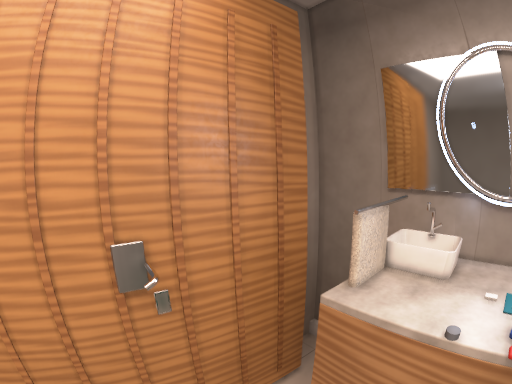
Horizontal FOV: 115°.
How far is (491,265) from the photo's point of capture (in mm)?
819

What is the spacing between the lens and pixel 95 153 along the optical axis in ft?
2.30

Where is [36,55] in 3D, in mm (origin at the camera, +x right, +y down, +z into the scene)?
(-706, -439, 517)

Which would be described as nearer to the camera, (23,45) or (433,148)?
(23,45)

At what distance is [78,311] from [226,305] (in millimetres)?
621

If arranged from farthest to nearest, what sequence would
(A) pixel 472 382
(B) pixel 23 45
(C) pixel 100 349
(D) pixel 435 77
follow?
1. (D) pixel 435 77
2. (C) pixel 100 349
3. (B) pixel 23 45
4. (A) pixel 472 382

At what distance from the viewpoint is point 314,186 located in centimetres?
171.8

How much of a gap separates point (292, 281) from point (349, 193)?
668 millimetres

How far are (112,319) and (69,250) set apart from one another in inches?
11.76

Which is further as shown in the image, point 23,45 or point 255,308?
point 255,308

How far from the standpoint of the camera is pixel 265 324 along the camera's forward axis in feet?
3.92

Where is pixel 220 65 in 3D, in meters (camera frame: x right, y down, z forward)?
(-0.145, -0.518, 0.949)

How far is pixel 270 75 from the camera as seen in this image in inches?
43.61

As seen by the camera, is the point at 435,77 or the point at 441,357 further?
the point at 435,77

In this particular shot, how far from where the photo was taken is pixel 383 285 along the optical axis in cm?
87.1

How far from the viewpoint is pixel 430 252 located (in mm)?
857

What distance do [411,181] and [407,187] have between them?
0.133 ft

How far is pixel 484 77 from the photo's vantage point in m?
0.77

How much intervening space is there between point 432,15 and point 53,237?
197.6 centimetres

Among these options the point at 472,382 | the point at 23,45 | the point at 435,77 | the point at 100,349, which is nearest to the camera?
the point at 472,382

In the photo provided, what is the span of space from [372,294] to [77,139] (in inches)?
45.00

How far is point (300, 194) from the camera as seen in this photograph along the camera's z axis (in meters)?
1.27

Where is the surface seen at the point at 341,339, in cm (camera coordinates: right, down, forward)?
(31.2, 53.8, 78.6)
